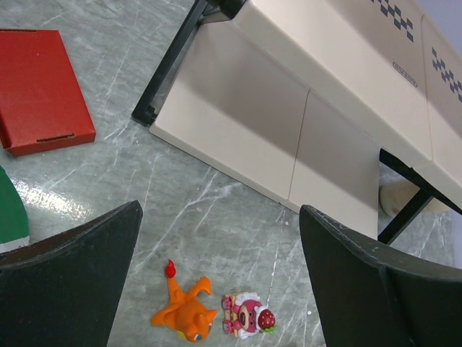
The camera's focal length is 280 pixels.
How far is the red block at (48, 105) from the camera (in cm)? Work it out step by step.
True size ≈ 13.5 cm
Edges: (48, 30), (48, 150)
Size in pixels = 150 - 30 = 120 px
Depth = focal length · true size / size in pixels = 280 · 13.5 / 120 = 31.5 cm
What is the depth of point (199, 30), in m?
0.432
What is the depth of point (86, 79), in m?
0.347
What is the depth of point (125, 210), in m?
0.130
